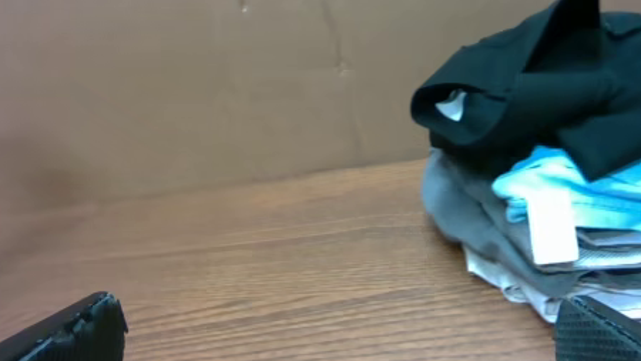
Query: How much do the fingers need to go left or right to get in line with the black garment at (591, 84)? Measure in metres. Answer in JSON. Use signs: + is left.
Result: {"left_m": -0.178}
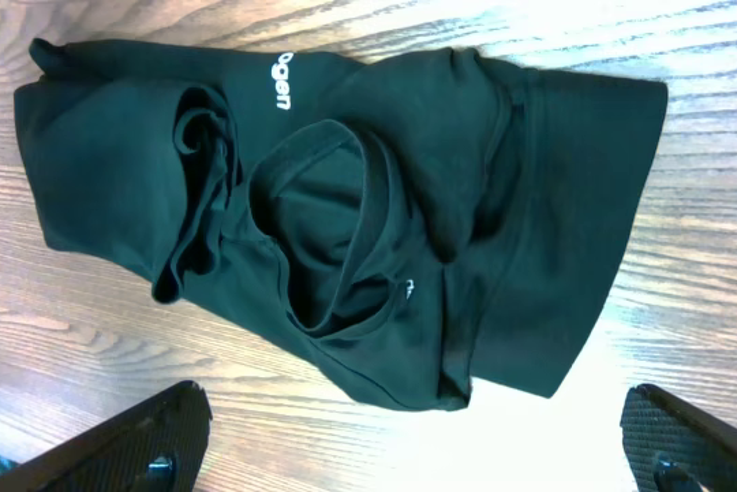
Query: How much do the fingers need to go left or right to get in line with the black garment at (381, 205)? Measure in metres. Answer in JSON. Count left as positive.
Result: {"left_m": 0.017}
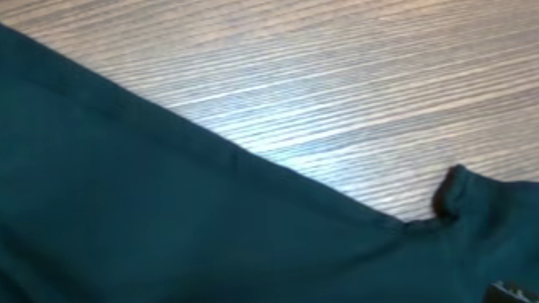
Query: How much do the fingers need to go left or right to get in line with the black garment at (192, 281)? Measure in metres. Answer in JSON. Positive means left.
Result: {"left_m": 0.022}
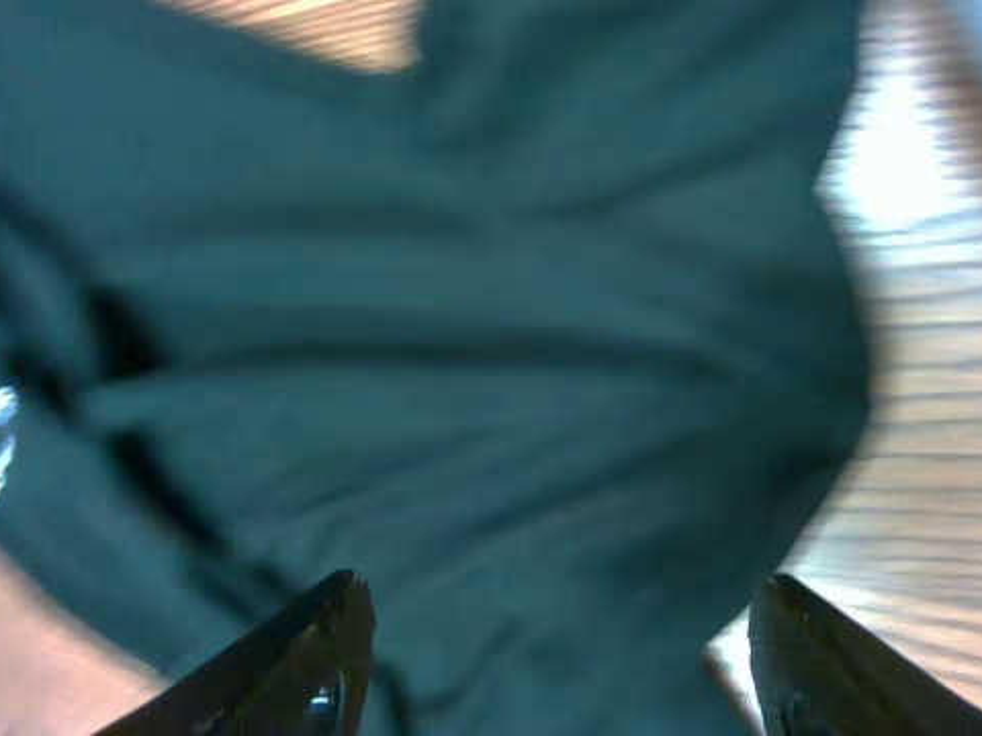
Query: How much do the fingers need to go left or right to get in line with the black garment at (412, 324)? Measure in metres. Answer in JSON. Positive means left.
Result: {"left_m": 0.058}
